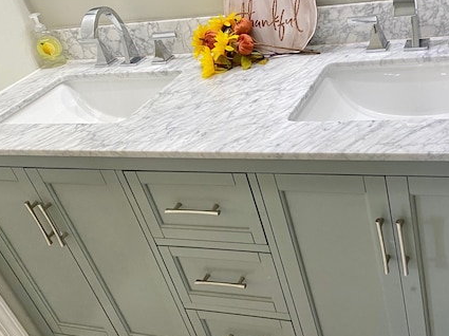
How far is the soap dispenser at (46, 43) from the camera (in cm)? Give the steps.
Endpoints: (36, 12), (49, 67)
Physical size ~ 18.0 cm
Size in pixels = sqrt((49 - 36)**2 + (67 - 12)**2) = 57 px
Focal length ~ 590 px
Depth = focal length * physical size / size in pixels = 590 * 18.0 / 57 = 186.3 cm
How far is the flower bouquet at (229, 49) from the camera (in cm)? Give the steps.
Endpoints: (193, 55), (253, 36)
Physical size ~ 16.3 cm
Size in pixels = sqrt((253 - 193)**2 + (55 - 36)**2) = 63 px
Depth = focal length * physical size / size in pixels = 590 * 16.3 / 63 = 152.7 cm
